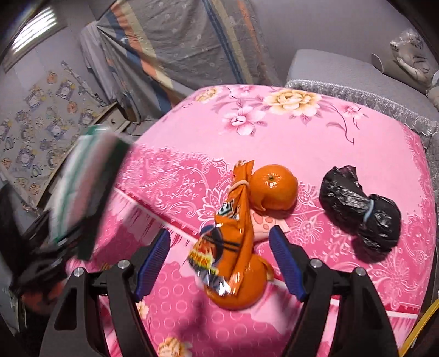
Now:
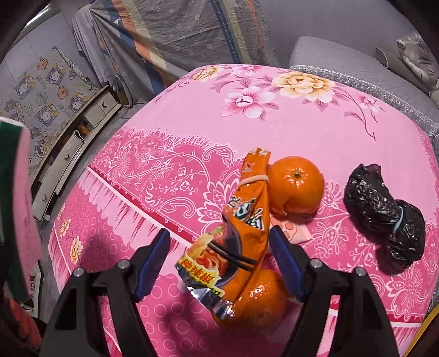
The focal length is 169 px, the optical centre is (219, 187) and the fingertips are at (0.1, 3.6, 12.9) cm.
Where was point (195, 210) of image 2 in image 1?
[195, 211]
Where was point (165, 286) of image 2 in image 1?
[169, 271]
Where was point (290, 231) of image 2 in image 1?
[270, 224]
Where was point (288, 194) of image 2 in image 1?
[263, 194]
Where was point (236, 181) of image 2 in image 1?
[228, 187]
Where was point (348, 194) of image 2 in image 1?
[322, 193]
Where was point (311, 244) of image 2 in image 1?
[289, 235]
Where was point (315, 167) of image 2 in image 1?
[289, 171]
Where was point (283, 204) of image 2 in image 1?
[261, 202]
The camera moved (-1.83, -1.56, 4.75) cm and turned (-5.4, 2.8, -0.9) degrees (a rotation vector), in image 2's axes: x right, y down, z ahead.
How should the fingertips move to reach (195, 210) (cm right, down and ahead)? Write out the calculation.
In image 1: (195, 211)
Lens distortion: small
Corrected for the turn = (195, 211) rotated by (5.4, -2.8, 0.9) degrees = (187, 195)
Disparity in y = 195 - 210 = -15 px
Pixels from centre = 195 - 187 = 8 px
Depth = (focal length · move down - pixels from centre · move ahead) / disparity = (169 · (-1.56) - 8 · 4.75) / (-15) = (-263.64 - 38) / (-15) = -301.64 / (-15) = 20.1 cm
Right of the camera = (x - centre x) · depth / focal length = (195 - 219) · 20.1 / 169 = -2.9 cm
Down from the camera = (y - centre y) · depth / focal length = (210 - 187) · 20.1 / 169 = 2.7 cm
From the fingertips = (right, down, depth) - fingertips = (-2.9, 2.7, 20.1) - (0.1, 3.6, 12.9) = (-3.0, -0.9, 7.2) cm
Between the fingers? no
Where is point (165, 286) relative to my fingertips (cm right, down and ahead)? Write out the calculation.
In image 1: (169, 271)
Lens distortion: too large to triangulate
Estimated depth ≈ 15.1 cm
Right of the camera ≈ -5.8 cm
Down from the camera ≈ 10.6 cm
From the fingertips = (right, down, depth) - fingertips = (-5.8, 10.6, 15.1) - (0.1, 3.6, 12.9) = (-5.9, 7.0, 2.2) cm
Between the fingers? no
